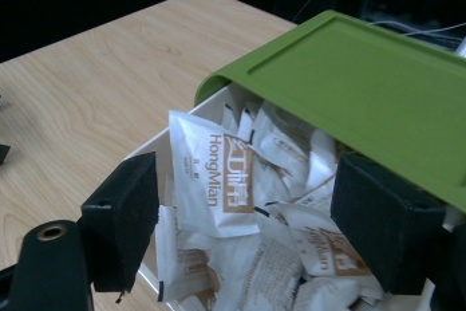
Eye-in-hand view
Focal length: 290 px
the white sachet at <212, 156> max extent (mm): 61
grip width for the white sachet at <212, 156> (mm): 40
